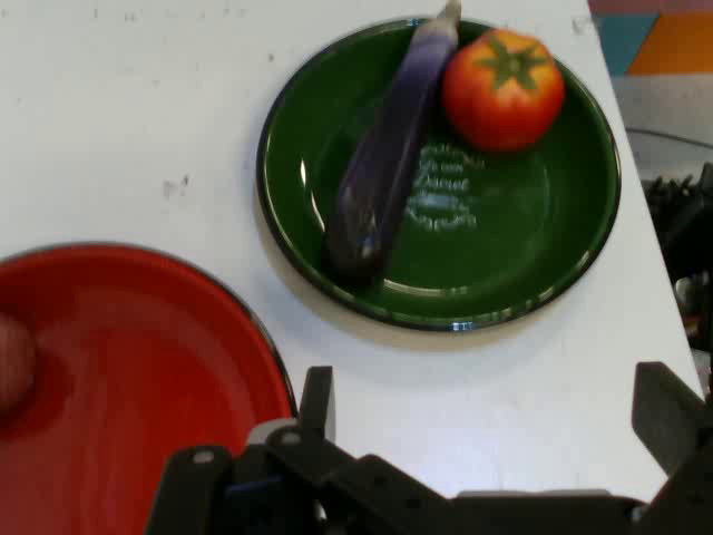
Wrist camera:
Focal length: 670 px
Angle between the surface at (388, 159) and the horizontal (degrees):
6 degrees
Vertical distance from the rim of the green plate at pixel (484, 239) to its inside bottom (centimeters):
3.0 centimetres
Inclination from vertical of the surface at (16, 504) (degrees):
90 degrees
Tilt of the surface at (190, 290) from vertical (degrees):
42 degrees
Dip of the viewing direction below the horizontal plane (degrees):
65 degrees
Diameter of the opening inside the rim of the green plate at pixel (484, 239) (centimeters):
21.1 centimetres
